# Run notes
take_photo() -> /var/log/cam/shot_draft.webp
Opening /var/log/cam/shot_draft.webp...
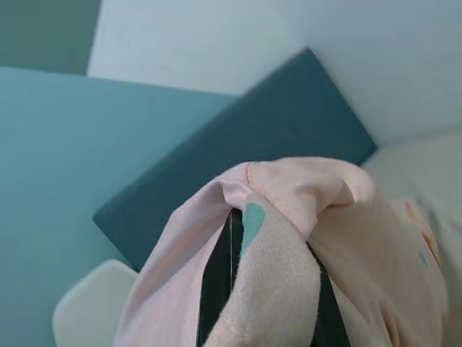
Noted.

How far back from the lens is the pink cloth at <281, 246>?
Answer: 6.4 centimeters.
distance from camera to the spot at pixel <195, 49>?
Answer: 91.9 centimeters.
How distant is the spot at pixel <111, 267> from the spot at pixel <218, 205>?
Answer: 79.7 centimeters.
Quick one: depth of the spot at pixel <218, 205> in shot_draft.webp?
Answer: 11.9 centimeters.
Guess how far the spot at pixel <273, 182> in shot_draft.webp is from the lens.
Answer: 9.5 centimeters.
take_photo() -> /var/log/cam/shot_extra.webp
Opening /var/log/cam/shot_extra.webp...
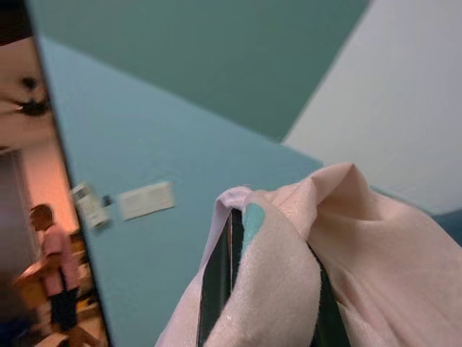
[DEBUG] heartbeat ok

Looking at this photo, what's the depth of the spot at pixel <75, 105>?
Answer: 88.8 centimeters.
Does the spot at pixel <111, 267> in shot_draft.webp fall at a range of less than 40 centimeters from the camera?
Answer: No.
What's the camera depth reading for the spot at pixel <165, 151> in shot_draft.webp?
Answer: 87.6 centimeters.
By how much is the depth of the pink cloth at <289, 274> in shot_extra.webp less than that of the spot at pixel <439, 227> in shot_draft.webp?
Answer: 47.8 centimeters.
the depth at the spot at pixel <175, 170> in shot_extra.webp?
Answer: 80.5 centimeters.
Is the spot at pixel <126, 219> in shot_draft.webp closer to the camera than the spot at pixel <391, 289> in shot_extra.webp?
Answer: No.
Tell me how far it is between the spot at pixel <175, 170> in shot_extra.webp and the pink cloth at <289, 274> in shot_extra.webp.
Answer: 76.2 centimeters.
